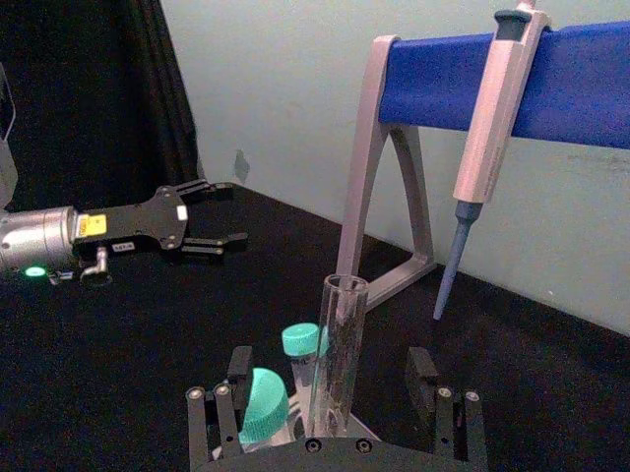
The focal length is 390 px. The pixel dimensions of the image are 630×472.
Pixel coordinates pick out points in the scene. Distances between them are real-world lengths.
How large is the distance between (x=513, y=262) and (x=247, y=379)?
38.1 centimetres

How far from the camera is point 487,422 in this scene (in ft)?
0.97

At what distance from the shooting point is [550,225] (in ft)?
1.27

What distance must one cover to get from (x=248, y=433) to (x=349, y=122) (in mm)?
465

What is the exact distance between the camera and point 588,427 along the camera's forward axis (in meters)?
0.28

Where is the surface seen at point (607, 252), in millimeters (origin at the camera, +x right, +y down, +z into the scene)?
(275, 15, 358)

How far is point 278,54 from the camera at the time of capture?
0.62 meters

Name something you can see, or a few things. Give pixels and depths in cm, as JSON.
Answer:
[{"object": "tube", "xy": [335, 344], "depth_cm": 16.1}]

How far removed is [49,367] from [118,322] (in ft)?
0.26

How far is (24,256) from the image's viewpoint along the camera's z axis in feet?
1.05

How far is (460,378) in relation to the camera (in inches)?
13.19

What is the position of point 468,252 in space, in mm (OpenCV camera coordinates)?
(191, 20, 475)

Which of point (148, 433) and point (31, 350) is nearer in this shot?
point (148, 433)

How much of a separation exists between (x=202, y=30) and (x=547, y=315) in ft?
2.53

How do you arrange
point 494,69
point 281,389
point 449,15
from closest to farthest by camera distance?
point 281,389
point 494,69
point 449,15

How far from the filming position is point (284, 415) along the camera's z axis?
0.18 meters

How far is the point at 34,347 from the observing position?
419 mm

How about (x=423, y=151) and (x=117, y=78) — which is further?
(x=117, y=78)
